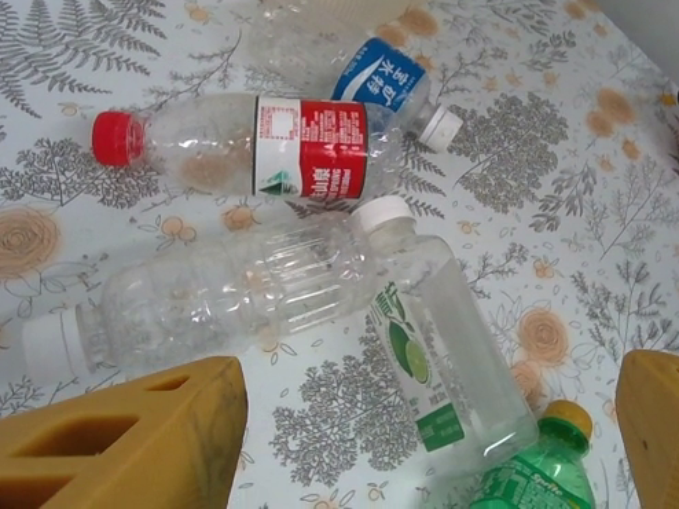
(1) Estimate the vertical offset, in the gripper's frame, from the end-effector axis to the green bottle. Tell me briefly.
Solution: Shift 18.5 cm down to line up.
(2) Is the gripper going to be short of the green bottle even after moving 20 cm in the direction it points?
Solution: no
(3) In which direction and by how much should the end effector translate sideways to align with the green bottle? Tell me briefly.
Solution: Maybe 6.0 cm to the right.
